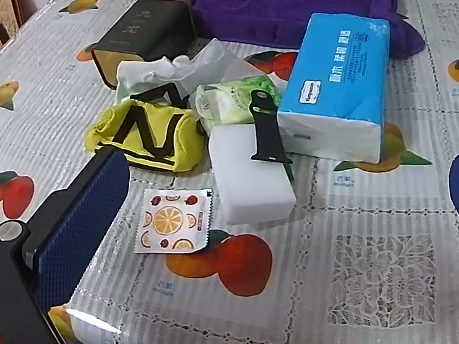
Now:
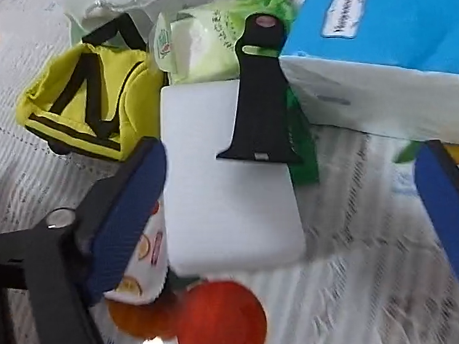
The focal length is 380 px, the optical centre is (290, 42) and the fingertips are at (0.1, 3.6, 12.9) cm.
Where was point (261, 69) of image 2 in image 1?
[265, 119]
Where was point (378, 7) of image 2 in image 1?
[326, 89]
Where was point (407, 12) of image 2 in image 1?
[341, 92]
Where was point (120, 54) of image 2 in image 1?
[160, 108]
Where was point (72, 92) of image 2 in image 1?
[126, 130]
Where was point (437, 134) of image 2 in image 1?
[357, 156]
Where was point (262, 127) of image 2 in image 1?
[271, 145]
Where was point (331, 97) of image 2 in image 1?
[301, 134]
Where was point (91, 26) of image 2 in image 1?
[142, 88]
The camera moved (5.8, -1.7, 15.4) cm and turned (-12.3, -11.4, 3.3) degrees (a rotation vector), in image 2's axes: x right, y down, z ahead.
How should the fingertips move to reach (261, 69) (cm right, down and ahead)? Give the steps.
Match in image 1: (265, 119)
Lens distortion: small
Corrected for the turn = (265, 119) rotated by (12.3, 11.4, -3.3) degrees = (343, 36)
Disparity in x = 343 - 261 = 82 px
Pixels from centre = 343 - 290 = 53 px
Depth = (focal length · move right - pixels from centre · move ahead) / disparity = (380 · 5.8 - 53 · 15.4) / 82 = (2204 - 816.2) / 82 = 1387.8 / 82 = 16.9 cm
Right of the camera = (x - centre x) · depth / focal length = (261 - 290) · 16.9 / 380 = -1.3 cm
Down from the camera = (y - centre y) · depth / focal length = (69 - 42) · 16.9 / 380 = 1.2 cm
Offset = (right, down, depth) - fingertips = (-1.3, 1.2, 16.9) - (0.1, 3.6, 12.9) = (-1.4, -2.4, 4.0) cm
Is that point where the fingertips would close? no
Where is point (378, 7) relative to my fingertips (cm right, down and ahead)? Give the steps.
Match in image 1: (326, 89)
Lens distortion: small
Corrected for the turn = (326, 89) rotated by (12.3, 11.4, -3.3) degrees = (405, 3)
Disparity in x = 405 - 378 = 27 px
Pixels from centre = 405 - 290 = 115 px
Depth = (focal length · move right - pixels from centre · move ahead) / disparity = (380 · 5.8 - 115 · 15.4) / 27 = (2204 - 1771) / 27 = 433 / 27 = 16.0 cm
Right of the camera = (x - centre x) · depth / focal length = (378 - 290) · 16.0 / 380 = 3.7 cm
Down from the camera = (y - centre y) · depth / focal length = (7 - 42) · 16.0 / 380 = -1.5 cm
Offset = (right, down, depth) - fingertips = (3.7, -1.5, 16.0) - (0.1, 3.6, 12.9) = (3.6, -5.1, 3.1) cm
Is that point where the fingertips would close? no
